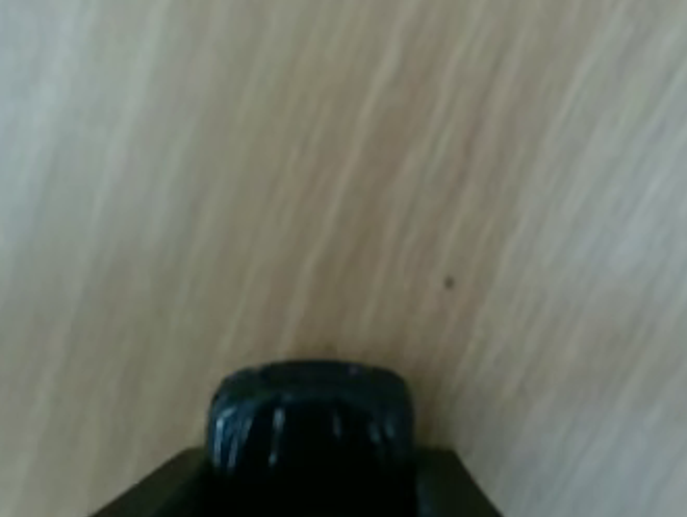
depth to the little black car at <309, 413> (millimeters): 102
estimated depth of the wooden table at <675, 65> (millimeters): 104
Euclidean the little black car at <309, 413>–the wooden table at <675, 65> (millimeters): 66
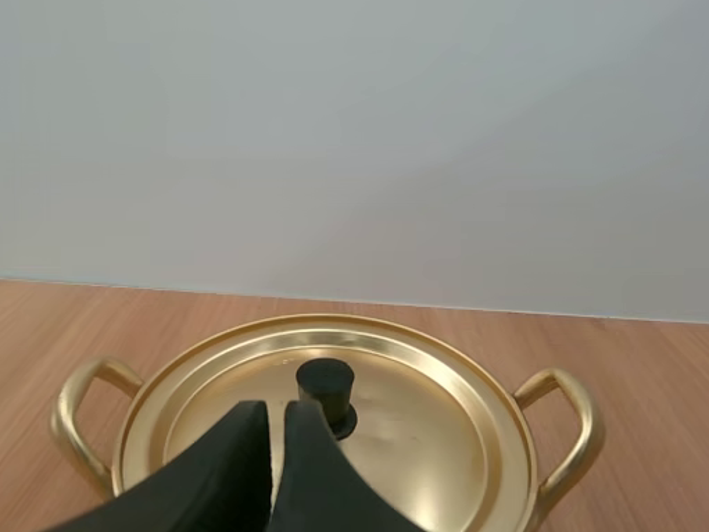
depth to the spot at pixel <396, 100> (millimeters): 370
estimated depth of the pot at <511, 503> (millimeters): 193
Euclidean the spot at pixel <697, 389>–the spot at pixel <143, 278> (millimeters): 426
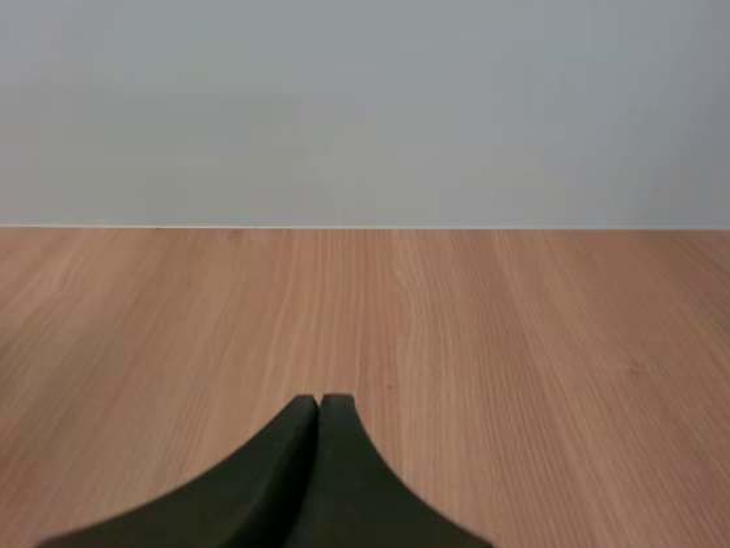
depth to the table at <547, 337> (millimeters): 322
estimated depth of the spot at pixel <87, 312> (millimeters): 347
Euclidean the table at <547, 337>–the spot at pixel <87, 312> (millimeters): 306
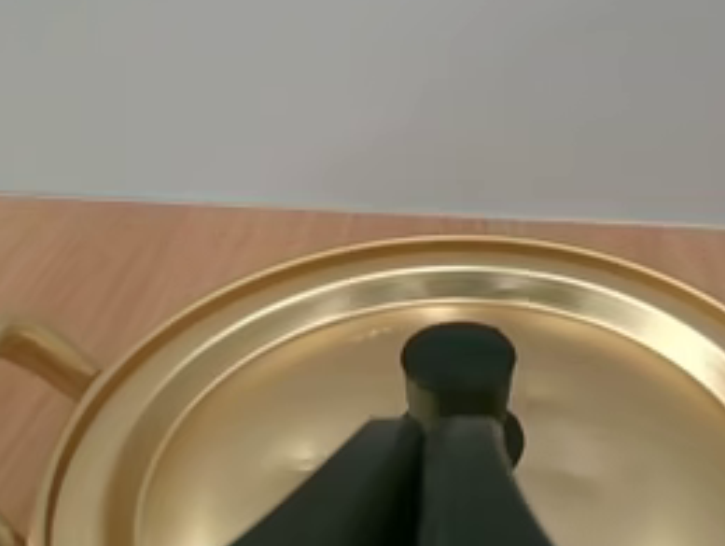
depth to the spot at pixel <597, 303> (millimeters): 270
estimated depth of the lid at <670, 485> (millimeters): 223
Euclidean the spot at pixel <597, 303>–the lid at <670, 485> (millimeters): 59
